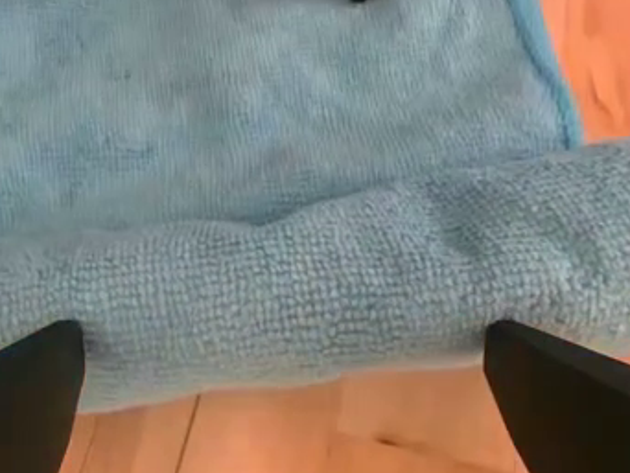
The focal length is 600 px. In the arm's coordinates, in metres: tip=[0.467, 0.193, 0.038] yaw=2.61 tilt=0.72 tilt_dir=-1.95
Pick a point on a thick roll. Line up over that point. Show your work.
Thick roll: pixel (249, 291)
Spot straight below the gripper: (306, 350)
Gap right in the picture ≈ -0.010 m
Gap up in the picture ≈ 0.009 m
Picture right, in the arm's axes = (cos(yaw), sin(yaw)) = (cos(2.61), sin(2.61)) = (-0.862, 0.507)
Picture up, in the arm's axes = (-sin(yaw), cos(yaw)) = (-0.507, -0.862)
Move = gap right * picture right + gap up * picture up = -0.010 * (-0.862, 0.507) + 0.009 * (-0.507, -0.862) = (0.004, -0.013) m
Target = tip + move = (0.467, 0.193) + (0.004, -0.013) = (0.471, 0.180) m
Distance to move = sqrt(0.004^2 + (-0.013)^2) = 0.014 m
Lined up to begin with (within 0.02 m)? 0.014 < 0.02, so yes
